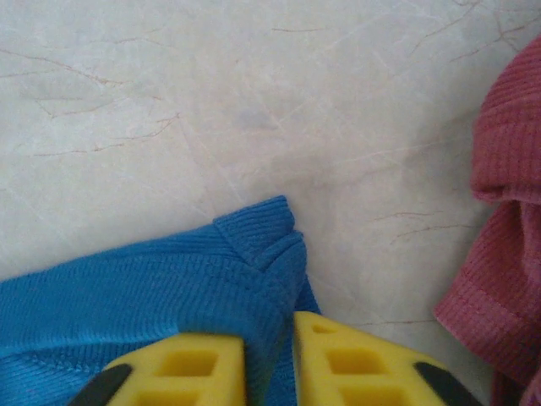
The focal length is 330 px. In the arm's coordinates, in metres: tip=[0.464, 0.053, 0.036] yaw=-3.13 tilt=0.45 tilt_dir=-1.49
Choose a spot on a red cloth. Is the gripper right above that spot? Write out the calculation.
Red cloth: at (489, 309)
Spot straight below the gripper: (271, 329)
Offset right in the image ≈ 0.060 m
Offset up in the image ≈ 0.006 m
Image right, in the arm's axes = (cos(yaw), sin(yaw)) = (cos(-3.13), sin(-3.13)) = (-1.000, -0.012)
Image up, in the arm's axes = (-sin(yaw), cos(yaw)) = (0.012, -1.000)
Move = offset right × image right + offset up × image up = 0.060 × (-1.000, -0.012) + 0.006 × (0.012, -1.000) = (-0.060, -0.007) m
New position = tip + move = (0.464, 0.053) + (-0.060, -0.007) = (0.404, 0.046) m
Length of the move = √((-0.060)² + (-0.007)²) = 0.060 m
Lined up (within 0.02 m)? 0.060 ≥ 0.02, so no
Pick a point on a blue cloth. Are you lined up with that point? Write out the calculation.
Blue cloth: at (228, 277)
Spot straight below the gripper: (271, 329)
Offset right in the image ≈ -0.012 m
Offset up in the image ≈ 0.015 m
Image right, in the arm's axes = (cos(yaw), sin(yaw)) = (cos(-3.13), sin(-3.13)) = (-1.000, -0.012)
Image up, in the arm's axes = (-sin(yaw), cos(yaw)) = (0.012, -1.000)
Move = offset right × image right + offset up × image up = -0.012 × (-1.000, -0.012) + 0.015 × (0.012, -1.000) = (0.012, -0.015) m
New position = tip + move = (0.464, 0.053) + (0.012, -0.015) = (0.476, 0.038) m
Length of the move = √(0.012² + (-0.015)²) = 0.019 m
Lined up (within 0.02 m)? 0.019 < 0.02, so yes
